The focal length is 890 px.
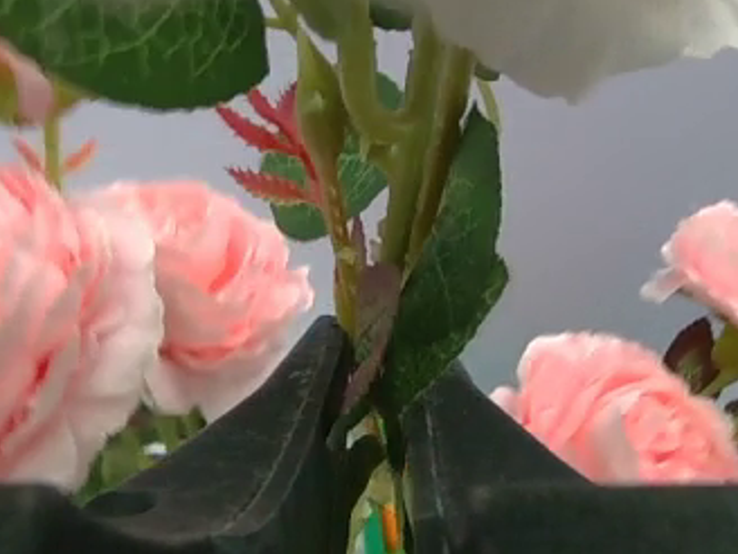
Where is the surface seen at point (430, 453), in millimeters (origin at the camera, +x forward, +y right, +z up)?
(89, 6, -17)

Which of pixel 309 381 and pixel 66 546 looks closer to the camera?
pixel 66 546

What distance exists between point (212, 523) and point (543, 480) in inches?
1.20

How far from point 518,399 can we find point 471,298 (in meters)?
0.12

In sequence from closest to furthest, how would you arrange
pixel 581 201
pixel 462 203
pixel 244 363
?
pixel 462 203 < pixel 244 363 < pixel 581 201

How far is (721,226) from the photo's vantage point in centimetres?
23.1

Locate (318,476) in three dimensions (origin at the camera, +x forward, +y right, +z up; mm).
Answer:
(100, -5, -22)

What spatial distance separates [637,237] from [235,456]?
58.3 centimetres

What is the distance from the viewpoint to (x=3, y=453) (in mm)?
171

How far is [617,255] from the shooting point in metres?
0.64

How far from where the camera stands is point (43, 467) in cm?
17.3

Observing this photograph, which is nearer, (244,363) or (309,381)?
(309,381)

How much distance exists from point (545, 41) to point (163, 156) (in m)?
0.53

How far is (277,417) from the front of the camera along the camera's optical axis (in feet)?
0.33

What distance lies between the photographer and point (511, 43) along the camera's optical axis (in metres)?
0.08

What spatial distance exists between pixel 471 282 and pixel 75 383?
0.10 meters

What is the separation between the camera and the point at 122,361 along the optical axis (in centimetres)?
17.4

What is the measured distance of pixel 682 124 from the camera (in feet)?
1.88

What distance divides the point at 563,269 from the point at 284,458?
0.58m

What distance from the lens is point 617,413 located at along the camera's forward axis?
20.0cm

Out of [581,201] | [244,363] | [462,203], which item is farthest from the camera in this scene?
[581,201]

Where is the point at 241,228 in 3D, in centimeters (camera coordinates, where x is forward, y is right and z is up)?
(22.3, -3.2, 1.2)

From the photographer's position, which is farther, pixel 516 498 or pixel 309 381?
pixel 309 381
